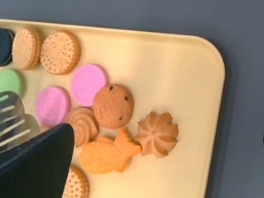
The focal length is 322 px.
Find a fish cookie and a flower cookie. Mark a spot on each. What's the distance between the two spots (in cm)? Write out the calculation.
Fish cookie: pixel (106, 153), depth ≈ 30.8 cm
Flower cookie: pixel (158, 133), depth ≈ 29.6 cm
Difference in the image plane ≈ 5.5 cm
Depth difference = 30.8 − 29.6 = 1.2 cm
Total distance = √(difference in the image plane² + depth difference²) = √(5.5² + 1.2²) = 5.6 cm
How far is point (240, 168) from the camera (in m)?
0.277
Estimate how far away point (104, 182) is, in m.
0.319
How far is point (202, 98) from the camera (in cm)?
29.3
